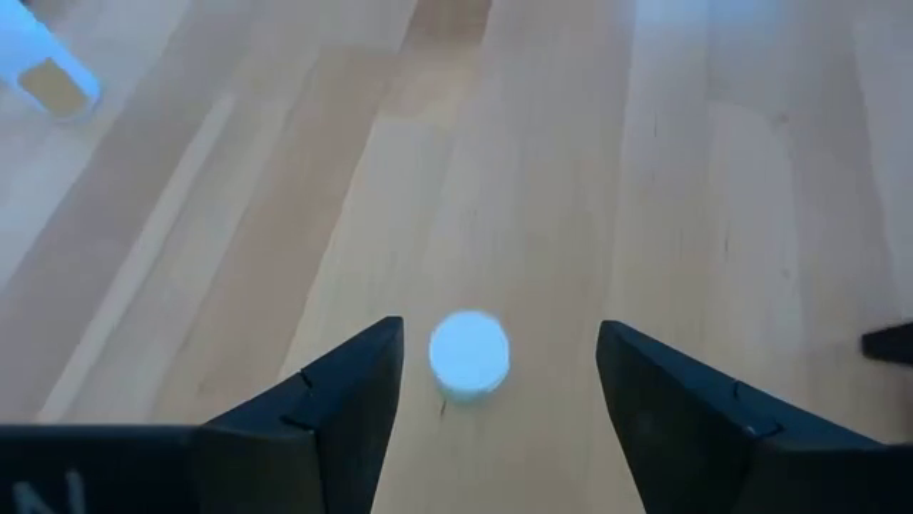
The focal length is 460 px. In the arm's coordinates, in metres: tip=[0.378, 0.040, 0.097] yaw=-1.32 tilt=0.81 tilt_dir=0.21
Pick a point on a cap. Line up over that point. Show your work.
Cap: pixel (468, 354)
Where the gripper would land: (488, 379)
Gap right in the picture ≈ -0.006 m
Gap up in the picture ≈ 0.008 m
Picture right, in the arm's axes = (cos(yaw), sin(yaw)) = (cos(-1.32), sin(-1.32)) = (0.248, -0.969)
Picture up, in the arm's axes = (-sin(yaw), cos(yaw)) = (0.969, 0.248)
Move = gap right × picture right + gap up × picture up = -0.006 × (0.248, -0.969) + 0.008 × (0.969, 0.248) = (0.006, 0.008) m
Target = tip + move = (0.378, 0.040) + (0.006, 0.008) = (0.384, 0.048) m
Distance to move = √(0.006² + 0.008²) = 0.010 m
Lined up before moving (within 0.02 m)? 0.010 < 0.02, so yes
